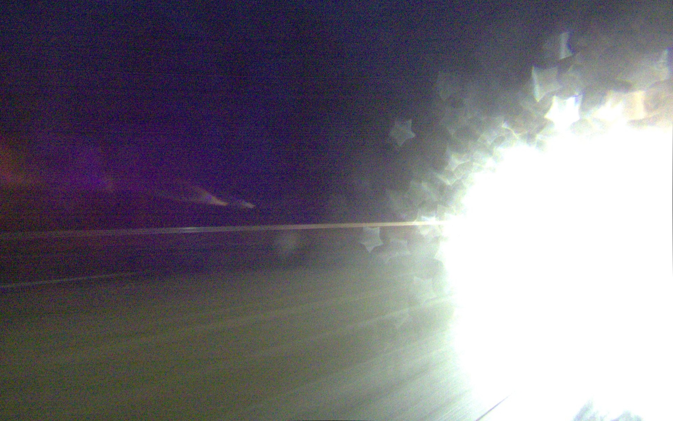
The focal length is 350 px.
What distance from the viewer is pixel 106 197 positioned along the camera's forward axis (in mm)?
36387

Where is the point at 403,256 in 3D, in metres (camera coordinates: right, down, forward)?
(2.15, 1.47, 10.51)

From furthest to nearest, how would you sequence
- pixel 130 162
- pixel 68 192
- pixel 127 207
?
1. pixel 127 207
2. pixel 68 192
3. pixel 130 162

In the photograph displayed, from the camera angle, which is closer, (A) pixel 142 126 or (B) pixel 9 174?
(B) pixel 9 174

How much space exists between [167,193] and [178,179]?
3267 mm

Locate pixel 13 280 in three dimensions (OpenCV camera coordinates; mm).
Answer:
(-6220, 1383, 6799)

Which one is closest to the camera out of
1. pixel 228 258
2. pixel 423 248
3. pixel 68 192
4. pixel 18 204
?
pixel 228 258

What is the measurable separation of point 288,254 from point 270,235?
1234cm

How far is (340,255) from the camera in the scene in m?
10.7

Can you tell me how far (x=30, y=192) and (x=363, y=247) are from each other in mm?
21929

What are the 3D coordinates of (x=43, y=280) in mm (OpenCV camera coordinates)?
(-5704, 1402, 6874)

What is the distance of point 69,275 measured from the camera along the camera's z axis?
23.7 feet

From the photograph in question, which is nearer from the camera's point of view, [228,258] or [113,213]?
[228,258]

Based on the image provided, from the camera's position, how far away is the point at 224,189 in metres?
32.9

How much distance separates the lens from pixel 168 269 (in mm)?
8266

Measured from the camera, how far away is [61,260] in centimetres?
1041

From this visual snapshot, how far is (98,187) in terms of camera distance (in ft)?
98.4

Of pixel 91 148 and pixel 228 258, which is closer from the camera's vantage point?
pixel 228 258

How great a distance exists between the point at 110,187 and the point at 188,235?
12.0 m

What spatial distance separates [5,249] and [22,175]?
30.7ft

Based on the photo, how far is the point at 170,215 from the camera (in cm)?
2864

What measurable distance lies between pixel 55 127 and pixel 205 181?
1367cm

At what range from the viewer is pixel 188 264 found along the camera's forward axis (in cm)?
900
